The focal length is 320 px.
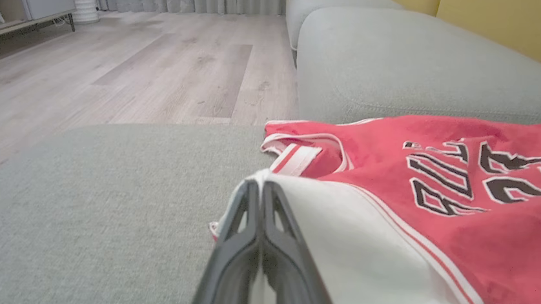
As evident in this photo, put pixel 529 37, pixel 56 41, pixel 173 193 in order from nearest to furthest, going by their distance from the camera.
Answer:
pixel 173 193
pixel 529 37
pixel 56 41

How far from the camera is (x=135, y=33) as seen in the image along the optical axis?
8.055 feet

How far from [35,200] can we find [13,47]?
7.945ft

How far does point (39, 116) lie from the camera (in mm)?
1191

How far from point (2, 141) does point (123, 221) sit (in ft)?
3.709

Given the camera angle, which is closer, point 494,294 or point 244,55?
point 494,294

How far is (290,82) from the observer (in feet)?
5.285

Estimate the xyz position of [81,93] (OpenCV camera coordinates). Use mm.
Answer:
(-848, -261, 1391)

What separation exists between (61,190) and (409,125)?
35.6 cm

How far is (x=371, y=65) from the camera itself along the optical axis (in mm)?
645

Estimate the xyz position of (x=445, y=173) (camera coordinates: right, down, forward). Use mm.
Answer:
(135, 17, 246)

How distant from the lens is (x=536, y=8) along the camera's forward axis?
2.880 ft

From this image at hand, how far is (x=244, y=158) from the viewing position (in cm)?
30.6

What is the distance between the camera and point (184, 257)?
19.8cm

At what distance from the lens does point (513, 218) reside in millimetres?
189

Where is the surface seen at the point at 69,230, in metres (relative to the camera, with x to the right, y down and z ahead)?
(-0.147, 0.058, 0.222)

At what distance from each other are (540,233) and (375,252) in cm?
12.9

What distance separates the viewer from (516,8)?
0.952 meters

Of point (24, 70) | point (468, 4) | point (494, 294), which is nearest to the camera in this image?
point (494, 294)

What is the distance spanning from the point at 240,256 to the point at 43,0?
2.738m

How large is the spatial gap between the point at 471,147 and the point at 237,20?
304.3 cm

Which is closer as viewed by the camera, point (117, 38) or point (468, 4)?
point (468, 4)
